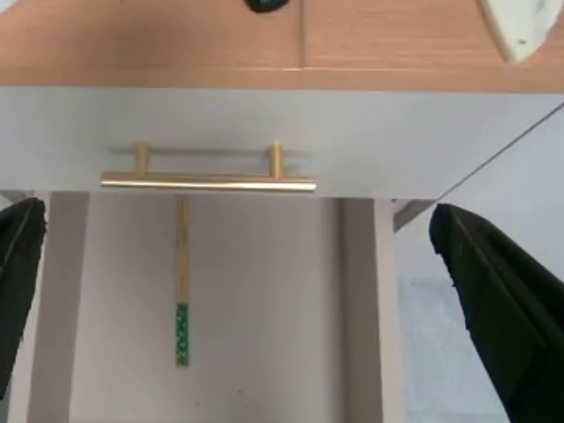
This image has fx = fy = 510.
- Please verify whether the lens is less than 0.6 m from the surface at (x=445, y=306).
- no
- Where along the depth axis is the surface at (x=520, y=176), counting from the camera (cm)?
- 40.7 cm
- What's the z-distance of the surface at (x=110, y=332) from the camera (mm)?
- 572 mm
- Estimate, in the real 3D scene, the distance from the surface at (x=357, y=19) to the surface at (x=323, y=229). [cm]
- 36.4 cm
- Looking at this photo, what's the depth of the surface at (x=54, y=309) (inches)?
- 18.8 in
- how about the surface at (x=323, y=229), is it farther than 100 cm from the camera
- no
